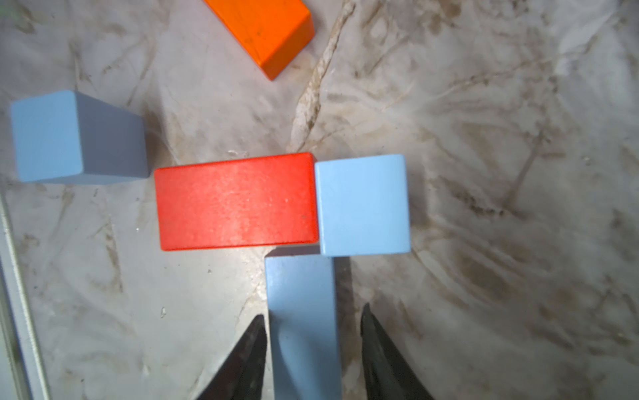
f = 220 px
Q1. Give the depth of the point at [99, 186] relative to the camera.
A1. ~11.7 centimetres

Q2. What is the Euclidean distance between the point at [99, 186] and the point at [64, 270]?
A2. ~4.9 centimetres

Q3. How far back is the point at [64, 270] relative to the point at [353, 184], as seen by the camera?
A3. ~4.8 centimetres

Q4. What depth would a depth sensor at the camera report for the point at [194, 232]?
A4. ~8.1 centimetres

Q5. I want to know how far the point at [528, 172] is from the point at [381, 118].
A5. ~6.5 centimetres

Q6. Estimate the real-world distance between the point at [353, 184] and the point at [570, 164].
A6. ~9.5 centimetres

